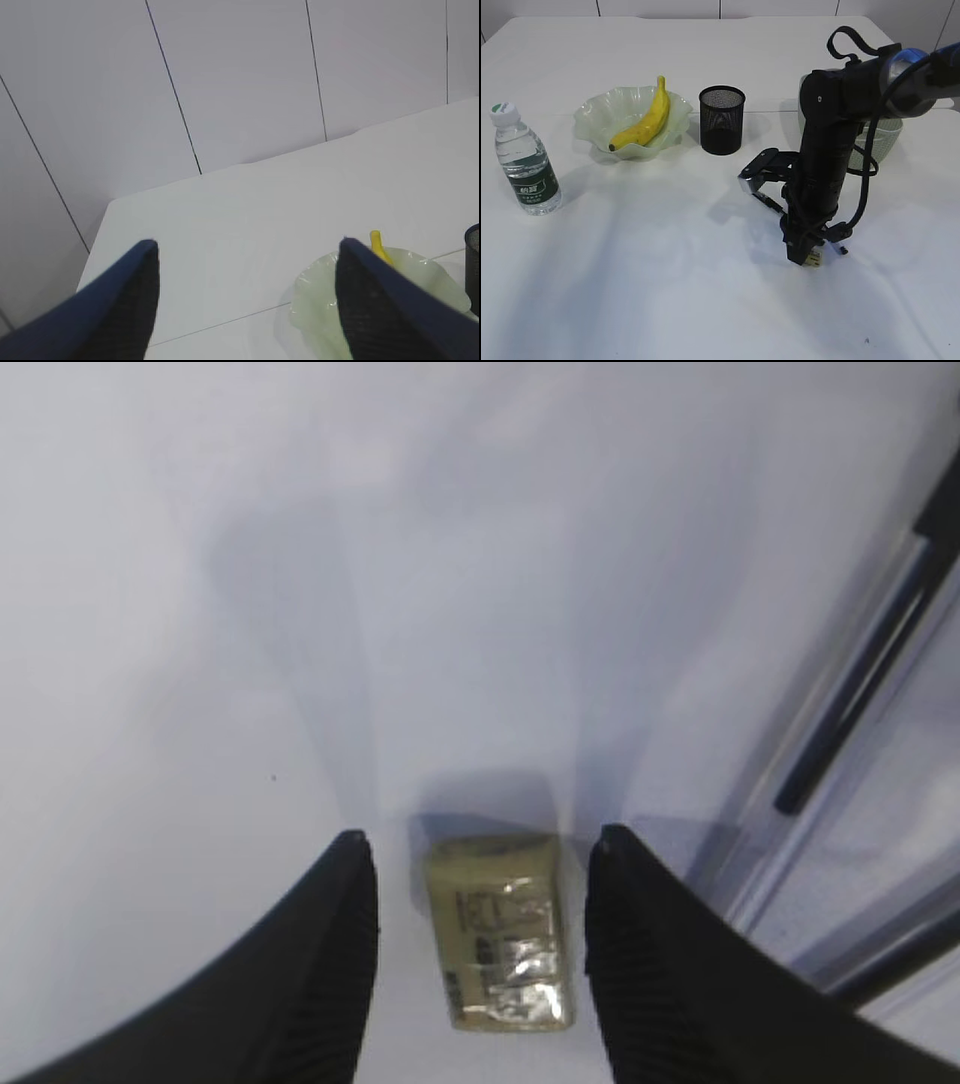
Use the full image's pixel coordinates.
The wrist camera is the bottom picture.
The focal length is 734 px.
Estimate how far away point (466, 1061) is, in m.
0.151
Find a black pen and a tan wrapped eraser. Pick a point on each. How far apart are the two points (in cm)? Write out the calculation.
Black pen: pixel (863, 684), depth: about 11.1 cm
Tan wrapped eraser: pixel (501, 929), depth: about 12.3 cm
Offset across the image: about 6.7 cm
Depth offset = 12.3 - 11.1 = 1.2 cm
Distance = sqrt(offset across the image^2 + depth offset^2) = sqrt(6.7^2 + 1.2^2) = 6.8 cm
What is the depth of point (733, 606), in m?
0.110
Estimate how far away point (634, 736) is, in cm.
12.0
